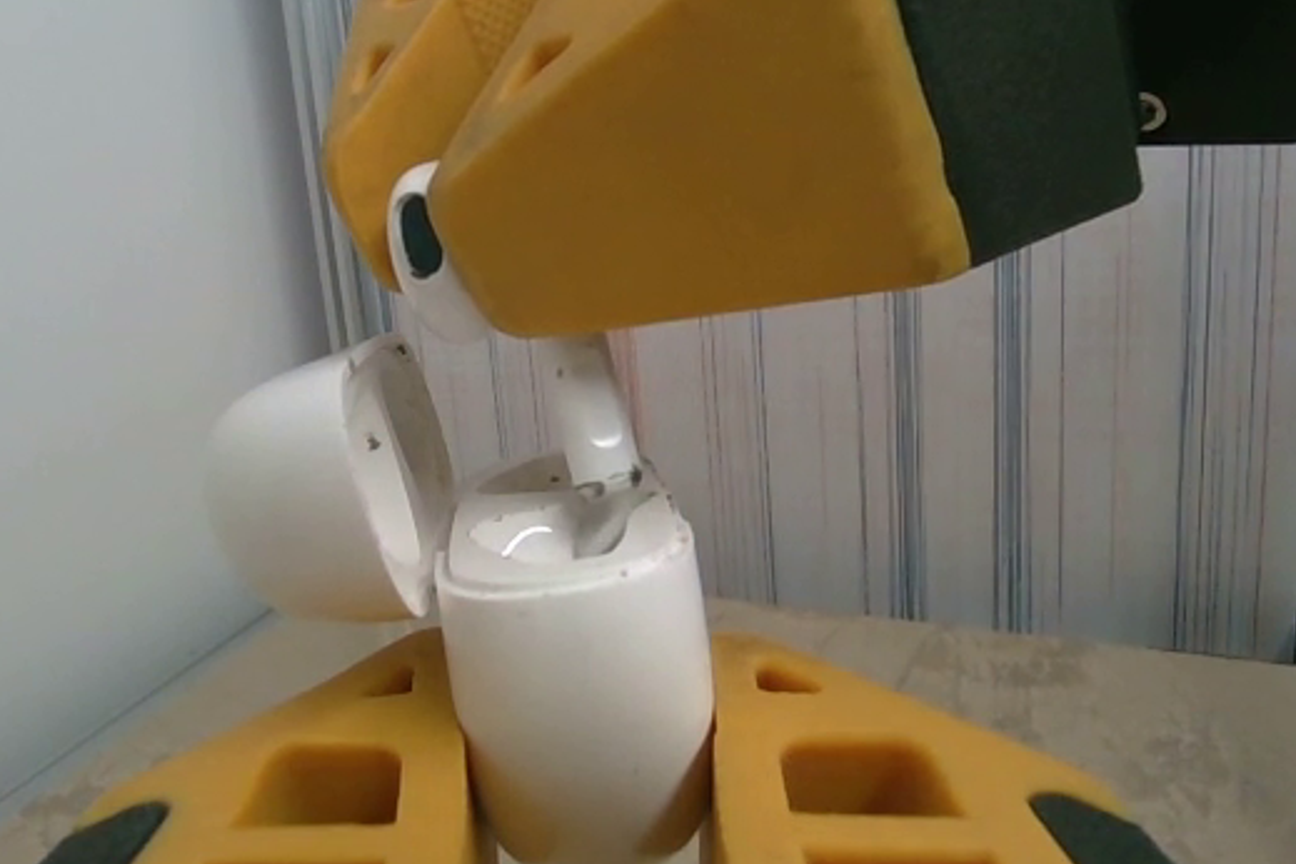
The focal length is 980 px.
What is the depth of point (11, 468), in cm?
66.4
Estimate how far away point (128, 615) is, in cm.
75.3
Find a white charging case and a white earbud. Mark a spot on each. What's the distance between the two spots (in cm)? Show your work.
White charging case: at (568, 710), depth ≈ 6.6 cm
White earbud: at (433, 288), depth ≈ 7.8 cm
Offset across the image ≈ 3.1 cm
Depth offset = 7.8 − 6.6 = 1.2 cm
Total distance = √(offset across the image² + depth offset²) = √(3.1² + 1.2²) = 3.3 cm
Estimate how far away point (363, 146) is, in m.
0.09
